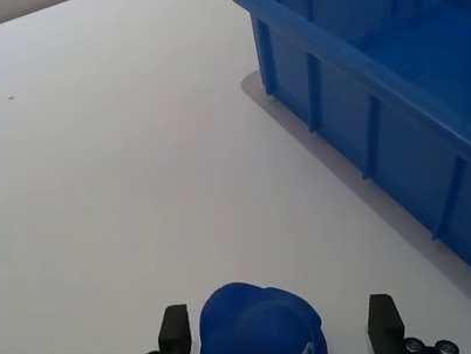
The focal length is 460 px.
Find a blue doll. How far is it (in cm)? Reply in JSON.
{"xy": [264, 347], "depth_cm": 14.2}
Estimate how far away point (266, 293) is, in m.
0.17
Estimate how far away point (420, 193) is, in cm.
20.2
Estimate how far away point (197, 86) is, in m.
0.31
